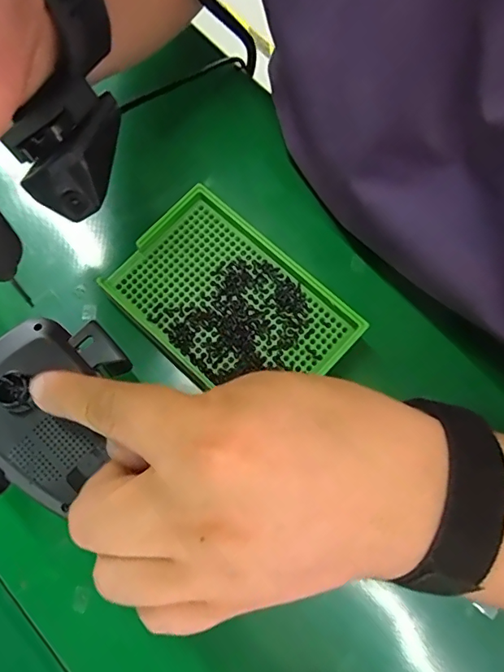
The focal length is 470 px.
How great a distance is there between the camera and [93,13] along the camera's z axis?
175 millimetres

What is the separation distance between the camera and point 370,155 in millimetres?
252

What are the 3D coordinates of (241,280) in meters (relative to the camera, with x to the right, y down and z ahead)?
(-0.007, -0.034, 0.294)

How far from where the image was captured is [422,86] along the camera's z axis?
21.7 centimetres

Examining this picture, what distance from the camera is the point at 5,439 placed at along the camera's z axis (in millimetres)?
214

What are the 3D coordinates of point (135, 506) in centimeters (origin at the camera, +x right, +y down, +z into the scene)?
(-3.9, 5.7, 15.3)

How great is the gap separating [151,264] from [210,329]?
0.057 meters

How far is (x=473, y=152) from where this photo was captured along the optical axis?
0.727ft

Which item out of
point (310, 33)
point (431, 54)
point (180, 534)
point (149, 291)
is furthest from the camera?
point (149, 291)

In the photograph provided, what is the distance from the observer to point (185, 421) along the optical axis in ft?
0.500

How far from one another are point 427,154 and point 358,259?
0.297ft

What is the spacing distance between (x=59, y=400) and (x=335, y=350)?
0.164 meters

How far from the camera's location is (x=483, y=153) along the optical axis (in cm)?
21.9

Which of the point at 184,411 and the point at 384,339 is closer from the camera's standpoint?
the point at 184,411

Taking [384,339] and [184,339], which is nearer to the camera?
[184,339]

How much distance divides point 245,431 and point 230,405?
11 mm

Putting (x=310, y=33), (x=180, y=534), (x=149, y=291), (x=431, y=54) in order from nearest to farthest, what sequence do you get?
(x=180, y=534), (x=431, y=54), (x=310, y=33), (x=149, y=291)

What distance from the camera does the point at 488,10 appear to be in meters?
0.188

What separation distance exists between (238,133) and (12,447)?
0.838 feet

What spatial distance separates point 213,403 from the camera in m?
0.157

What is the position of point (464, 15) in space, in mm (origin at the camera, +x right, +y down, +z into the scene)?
(79, -121, 193)

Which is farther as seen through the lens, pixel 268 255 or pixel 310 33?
pixel 268 255
